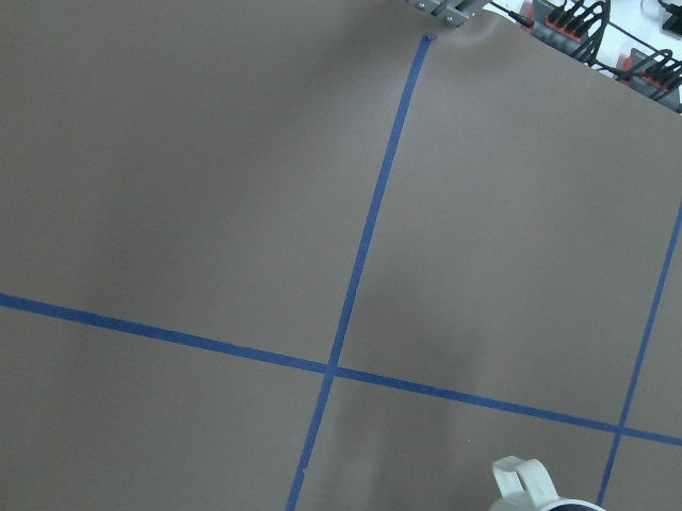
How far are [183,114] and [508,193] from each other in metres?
0.341

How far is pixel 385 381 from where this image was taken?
0.511m

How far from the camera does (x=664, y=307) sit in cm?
62.8

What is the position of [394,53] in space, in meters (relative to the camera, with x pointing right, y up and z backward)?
(0.052, 0.199, -0.481)

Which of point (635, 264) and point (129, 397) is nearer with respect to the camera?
point (129, 397)

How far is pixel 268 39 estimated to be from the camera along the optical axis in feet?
1.451

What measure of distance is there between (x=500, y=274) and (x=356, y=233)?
0.575 ft

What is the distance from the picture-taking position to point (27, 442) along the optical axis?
0.410 m

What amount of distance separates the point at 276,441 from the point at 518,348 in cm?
28.6

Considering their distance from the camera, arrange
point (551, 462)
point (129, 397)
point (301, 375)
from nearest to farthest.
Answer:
point (129, 397) < point (301, 375) < point (551, 462)

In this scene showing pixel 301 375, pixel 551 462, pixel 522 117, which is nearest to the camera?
pixel 301 375

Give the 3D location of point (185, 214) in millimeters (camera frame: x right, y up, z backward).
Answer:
(-136, 38, -434)

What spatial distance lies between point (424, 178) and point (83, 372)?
36.2 centimetres

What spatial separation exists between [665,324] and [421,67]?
0.456 metres

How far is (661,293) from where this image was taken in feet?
2.047

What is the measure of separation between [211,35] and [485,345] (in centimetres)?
41.4

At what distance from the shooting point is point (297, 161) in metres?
0.461

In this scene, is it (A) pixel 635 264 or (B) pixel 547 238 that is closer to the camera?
(B) pixel 547 238

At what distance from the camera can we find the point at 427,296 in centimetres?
51.8

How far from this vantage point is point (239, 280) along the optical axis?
1.489 feet

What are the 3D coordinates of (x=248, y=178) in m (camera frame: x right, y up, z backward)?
(-0.083, 0.072, -0.448)

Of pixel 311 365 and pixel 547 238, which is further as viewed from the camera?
pixel 547 238

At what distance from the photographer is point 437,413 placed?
0.535m
